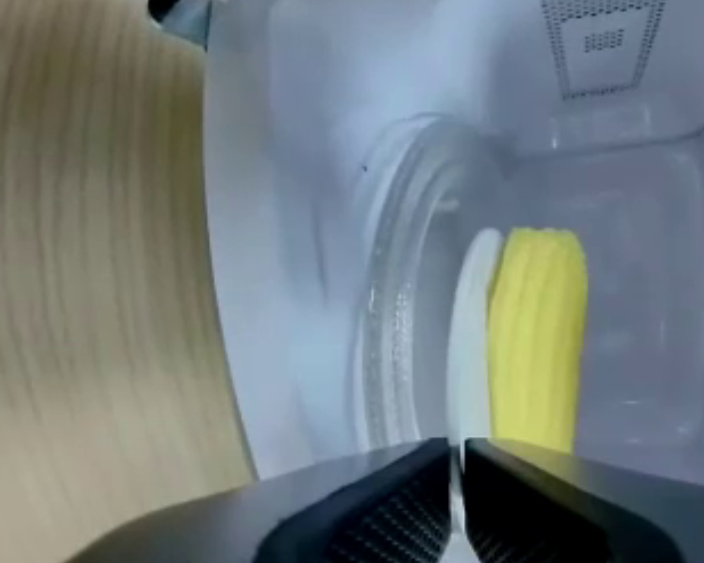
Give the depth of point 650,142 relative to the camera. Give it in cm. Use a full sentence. In camera coordinates, point 650,142 has a depth of 18.1 cm.
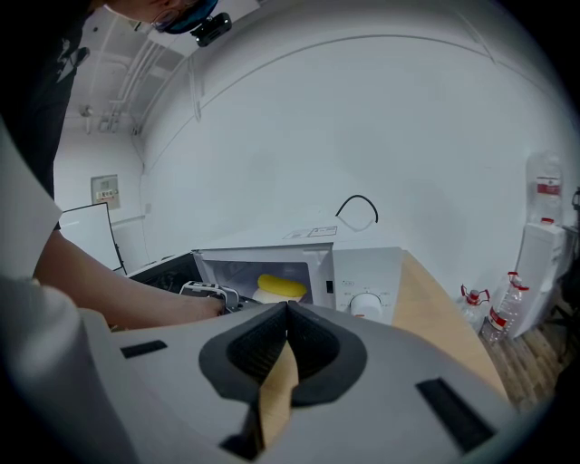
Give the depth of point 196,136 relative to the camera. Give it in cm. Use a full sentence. In camera coordinates, point 196,136 has a depth of 89.1 cm.
